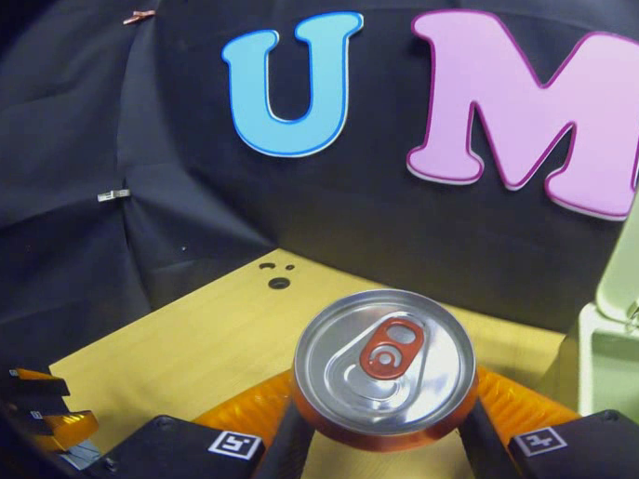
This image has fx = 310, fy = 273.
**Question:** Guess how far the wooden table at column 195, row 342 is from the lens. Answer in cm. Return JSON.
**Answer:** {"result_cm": 52.6}

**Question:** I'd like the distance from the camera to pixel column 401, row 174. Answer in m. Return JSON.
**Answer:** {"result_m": 0.446}

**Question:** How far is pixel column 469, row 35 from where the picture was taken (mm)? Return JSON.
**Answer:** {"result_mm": 262}

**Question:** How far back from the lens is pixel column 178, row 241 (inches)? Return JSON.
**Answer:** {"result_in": 35.2}

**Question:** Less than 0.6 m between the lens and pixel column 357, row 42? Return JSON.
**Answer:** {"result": true}

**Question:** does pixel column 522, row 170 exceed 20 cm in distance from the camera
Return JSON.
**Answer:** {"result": true}

